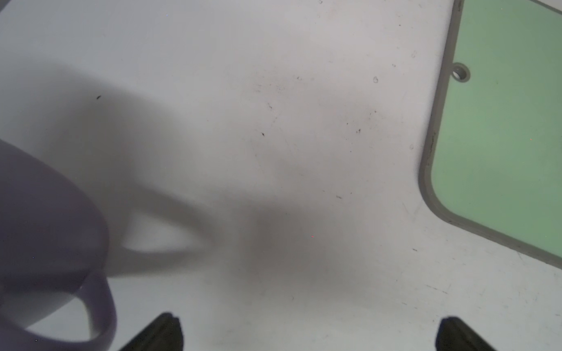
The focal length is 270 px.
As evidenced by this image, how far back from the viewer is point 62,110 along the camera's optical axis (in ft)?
0.672

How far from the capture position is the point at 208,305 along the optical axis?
173mm

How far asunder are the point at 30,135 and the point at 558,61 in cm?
42.4

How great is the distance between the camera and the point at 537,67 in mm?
219

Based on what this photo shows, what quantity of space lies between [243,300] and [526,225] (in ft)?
0.678

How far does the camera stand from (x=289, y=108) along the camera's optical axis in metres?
0.209

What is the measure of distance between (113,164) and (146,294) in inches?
3.22

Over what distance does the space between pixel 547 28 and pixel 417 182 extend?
0.208 metres

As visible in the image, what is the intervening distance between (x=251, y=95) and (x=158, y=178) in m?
0.084

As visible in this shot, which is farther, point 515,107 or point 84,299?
point 515,107

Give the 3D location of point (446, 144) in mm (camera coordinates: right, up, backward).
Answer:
(128, 23, -197)

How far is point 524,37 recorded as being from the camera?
22.7cm

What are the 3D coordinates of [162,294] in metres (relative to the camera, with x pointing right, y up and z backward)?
(-0.069, -0.067, -0.174)

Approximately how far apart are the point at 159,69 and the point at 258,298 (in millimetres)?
169

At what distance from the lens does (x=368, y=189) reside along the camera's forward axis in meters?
0.193

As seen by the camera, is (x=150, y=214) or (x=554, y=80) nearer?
(x=150, y=214)

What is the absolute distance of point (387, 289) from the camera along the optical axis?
17.5 centimetres

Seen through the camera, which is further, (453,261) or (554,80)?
(554,80)

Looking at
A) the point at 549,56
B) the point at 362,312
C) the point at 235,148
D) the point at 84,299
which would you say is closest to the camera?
the point at 84,299

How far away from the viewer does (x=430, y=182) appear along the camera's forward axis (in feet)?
0.620

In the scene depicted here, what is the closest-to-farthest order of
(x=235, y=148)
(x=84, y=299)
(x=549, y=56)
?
(x=84, y=299) → (x=235, y=148) → (x=549, y=56)

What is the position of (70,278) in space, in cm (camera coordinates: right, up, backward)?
(-9.5, -4.4, -13.9)

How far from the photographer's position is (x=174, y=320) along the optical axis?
3.80 inches
